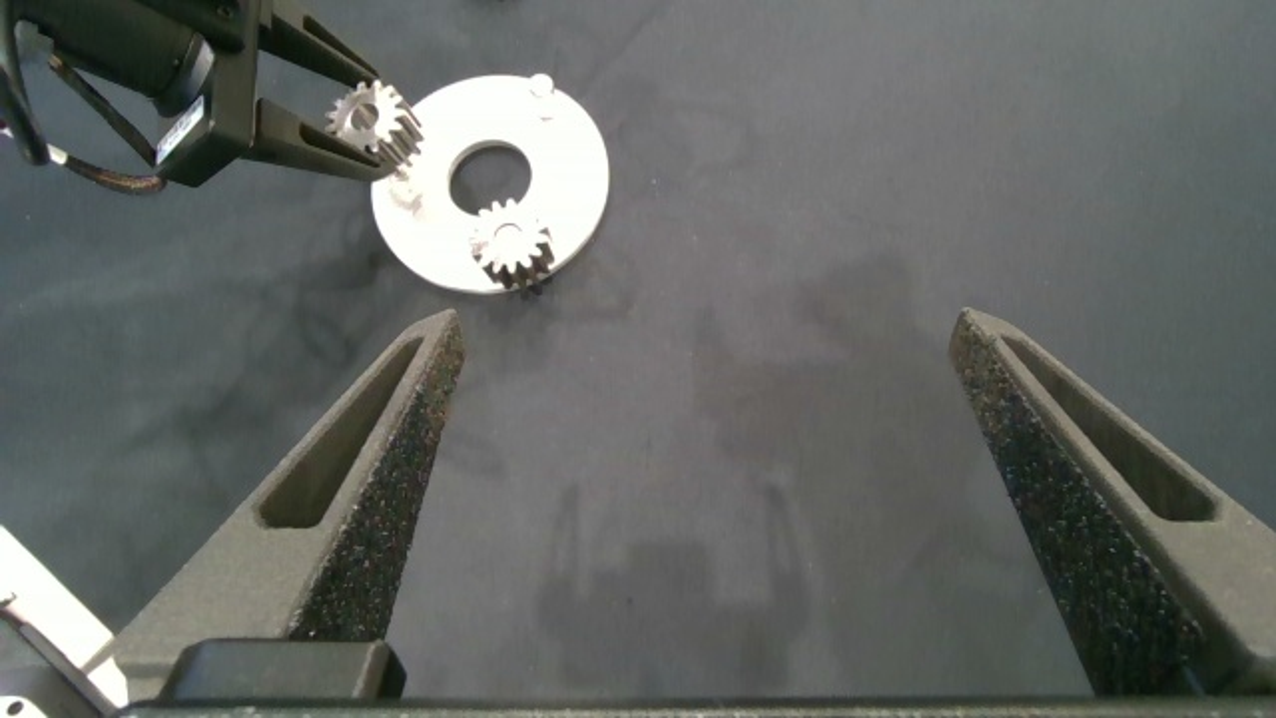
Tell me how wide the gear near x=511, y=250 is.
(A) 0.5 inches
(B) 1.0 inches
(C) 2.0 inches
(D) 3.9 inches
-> (C)
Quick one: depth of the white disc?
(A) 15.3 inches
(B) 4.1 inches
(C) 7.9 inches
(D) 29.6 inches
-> (A)
